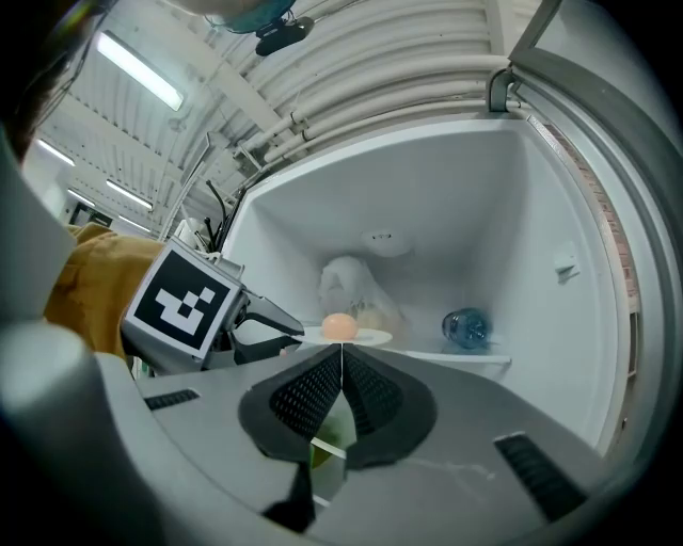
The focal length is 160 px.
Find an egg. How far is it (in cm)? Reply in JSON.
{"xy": [340, 325], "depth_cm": 22.6}
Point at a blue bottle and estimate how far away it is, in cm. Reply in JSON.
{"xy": [466, 327], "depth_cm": 23.1}
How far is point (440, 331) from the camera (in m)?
0.409
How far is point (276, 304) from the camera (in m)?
0.335
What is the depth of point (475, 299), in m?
0.315
